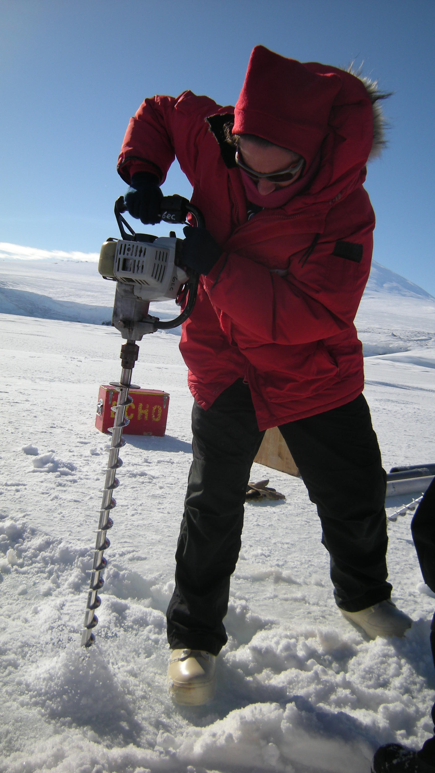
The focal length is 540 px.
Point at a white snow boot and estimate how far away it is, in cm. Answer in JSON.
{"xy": [381, 620], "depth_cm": 145.3}
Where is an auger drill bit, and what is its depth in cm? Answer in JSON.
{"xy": [109, 489], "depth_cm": 129.4}
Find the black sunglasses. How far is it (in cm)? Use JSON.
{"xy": [268, 175], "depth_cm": 121.1}
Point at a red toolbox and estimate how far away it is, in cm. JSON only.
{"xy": [136, 412], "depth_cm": 309.2}
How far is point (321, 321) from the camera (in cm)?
122.4
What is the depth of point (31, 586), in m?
1.49
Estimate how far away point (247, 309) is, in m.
1.19
